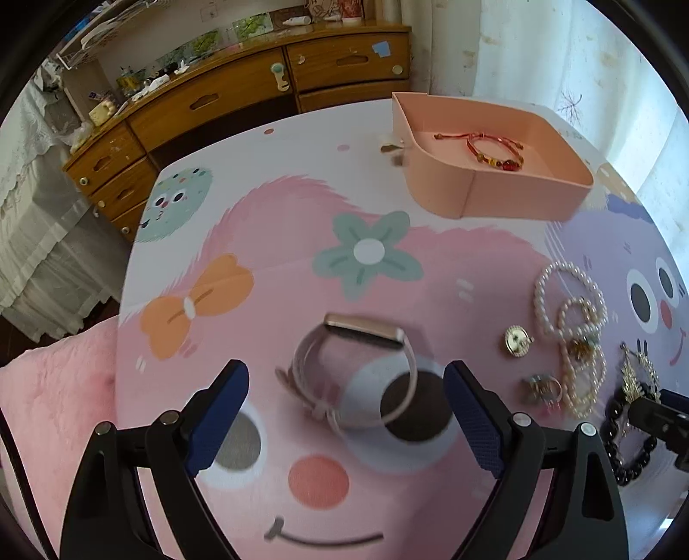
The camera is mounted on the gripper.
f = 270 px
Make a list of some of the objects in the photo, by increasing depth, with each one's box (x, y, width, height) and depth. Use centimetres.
round gold button: [504, 325, 30, 32]; 13.6 cm
pink storage box: [393, 92, 201, 129]; 15.4 cm
red string bracelet: [434, 132, 90, 39]; 19.5 cm

